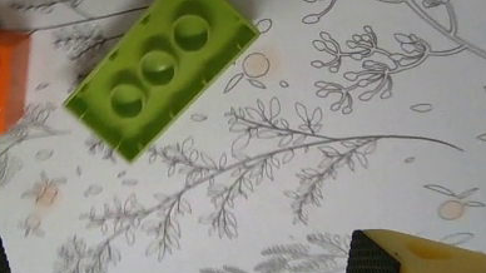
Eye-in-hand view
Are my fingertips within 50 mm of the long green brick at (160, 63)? Nope
